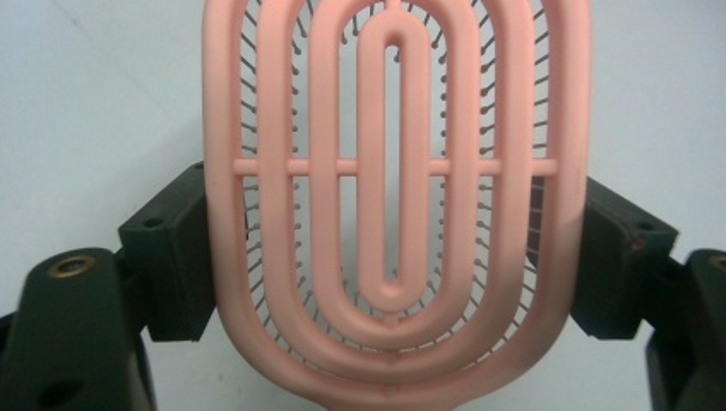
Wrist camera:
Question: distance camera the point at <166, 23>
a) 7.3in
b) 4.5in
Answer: a)

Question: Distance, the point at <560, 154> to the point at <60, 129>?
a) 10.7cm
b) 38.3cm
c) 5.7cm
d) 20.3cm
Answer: d)

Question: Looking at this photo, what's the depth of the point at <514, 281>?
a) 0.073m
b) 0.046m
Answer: a)

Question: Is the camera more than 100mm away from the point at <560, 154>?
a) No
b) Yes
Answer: a)

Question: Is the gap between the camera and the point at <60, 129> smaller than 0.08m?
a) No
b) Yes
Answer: a)

